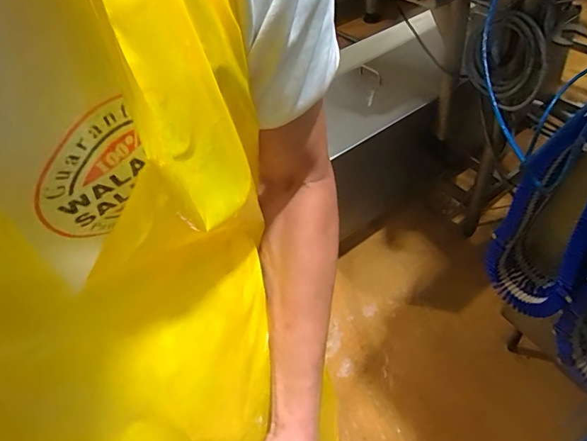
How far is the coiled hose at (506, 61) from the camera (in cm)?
107.5
